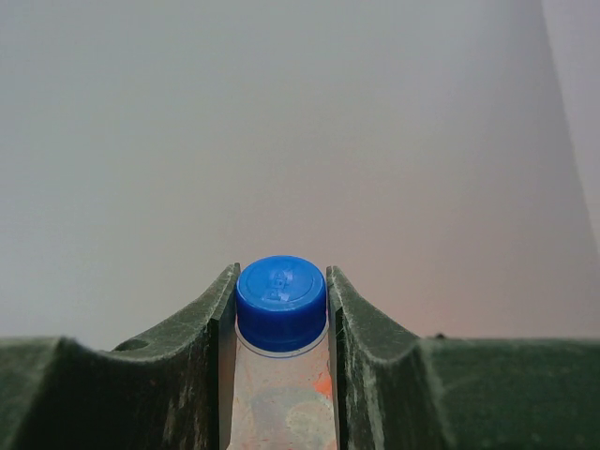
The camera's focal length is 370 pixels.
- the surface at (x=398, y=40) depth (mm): 467
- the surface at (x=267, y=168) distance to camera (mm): 478
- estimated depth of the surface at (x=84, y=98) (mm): 433
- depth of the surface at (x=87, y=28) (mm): 422
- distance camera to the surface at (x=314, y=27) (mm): 453
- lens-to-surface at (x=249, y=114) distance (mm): 461
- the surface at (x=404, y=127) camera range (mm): 490
